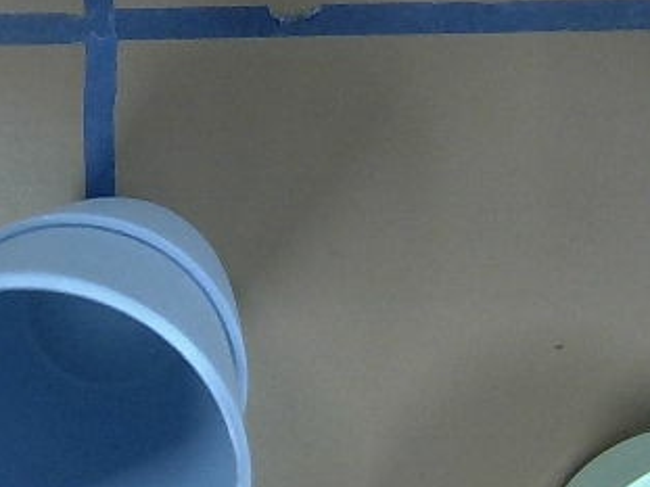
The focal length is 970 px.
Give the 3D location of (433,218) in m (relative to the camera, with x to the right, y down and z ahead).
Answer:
(0.035, -0.008, 0.326)

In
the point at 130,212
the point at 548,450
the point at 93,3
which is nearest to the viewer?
the point at 130,212

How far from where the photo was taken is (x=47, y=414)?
0.278 metres

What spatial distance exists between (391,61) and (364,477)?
14.2 centimetres

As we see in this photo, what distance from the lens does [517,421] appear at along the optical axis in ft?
1.124

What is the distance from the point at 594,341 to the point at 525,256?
0.038 metres

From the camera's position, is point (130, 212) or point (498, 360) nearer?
point (130, 212)

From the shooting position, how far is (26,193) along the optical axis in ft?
1.023

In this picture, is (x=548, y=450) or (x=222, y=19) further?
(x=548, y=450)

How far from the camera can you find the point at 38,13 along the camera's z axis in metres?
0.301

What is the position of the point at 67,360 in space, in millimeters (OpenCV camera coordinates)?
(-84, 38, 311)

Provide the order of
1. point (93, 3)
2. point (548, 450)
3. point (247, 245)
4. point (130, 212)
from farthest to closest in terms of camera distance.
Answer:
1. point (548, 450)
2. point (247, 245)
3. point (93, 3)
4. point (130, 212)

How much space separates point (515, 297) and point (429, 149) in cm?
5.8

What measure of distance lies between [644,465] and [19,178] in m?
0.215

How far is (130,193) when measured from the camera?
314mm

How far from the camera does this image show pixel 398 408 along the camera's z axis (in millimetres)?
338

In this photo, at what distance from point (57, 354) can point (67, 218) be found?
2.62 inches

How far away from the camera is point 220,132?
0.314 m

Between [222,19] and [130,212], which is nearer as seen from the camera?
[130,212]

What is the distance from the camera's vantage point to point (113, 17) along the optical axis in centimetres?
30.3

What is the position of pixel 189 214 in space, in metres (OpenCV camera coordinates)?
(-0.045, -0.010, 0.318)

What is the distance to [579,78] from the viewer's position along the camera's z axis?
12.65 inches
